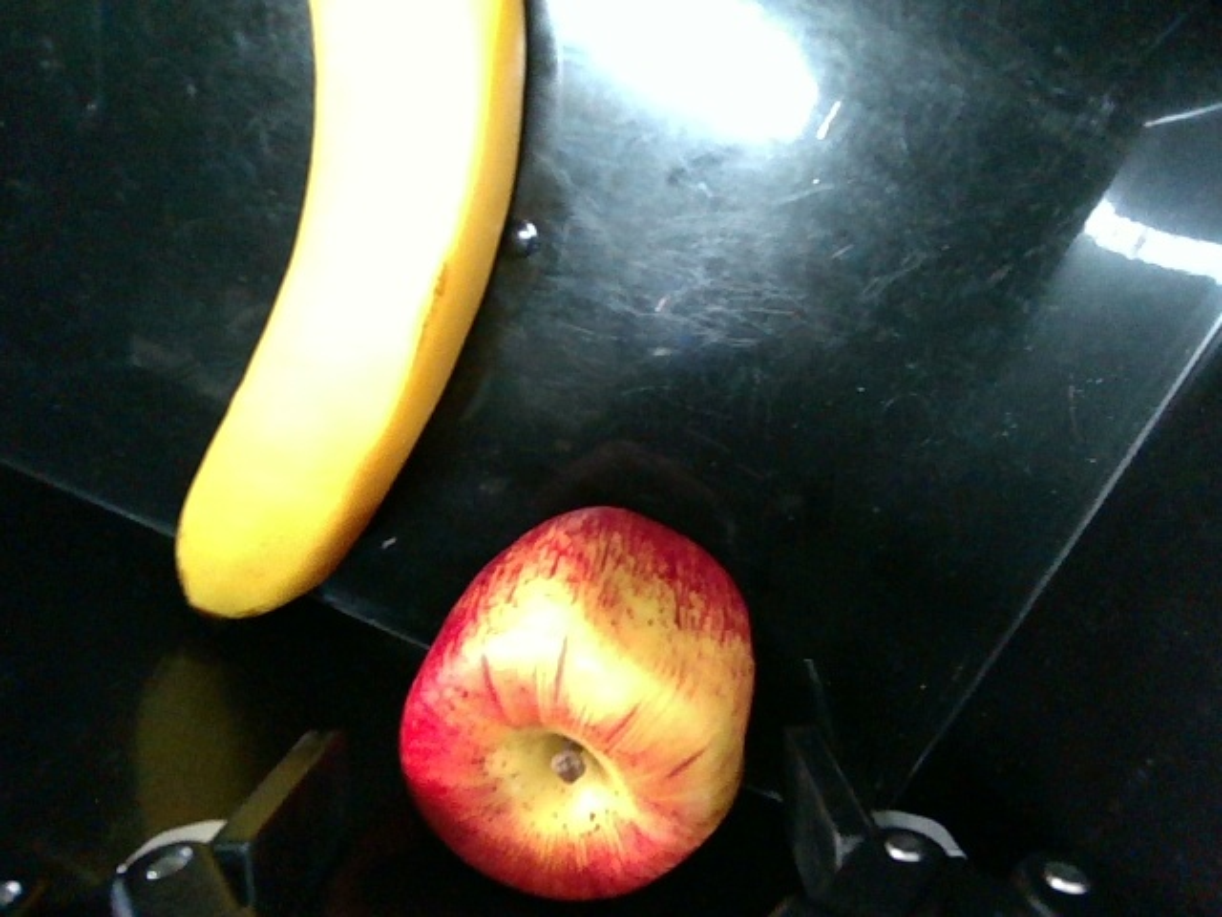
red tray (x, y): No red tray visible
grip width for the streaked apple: 6.5 centimetres
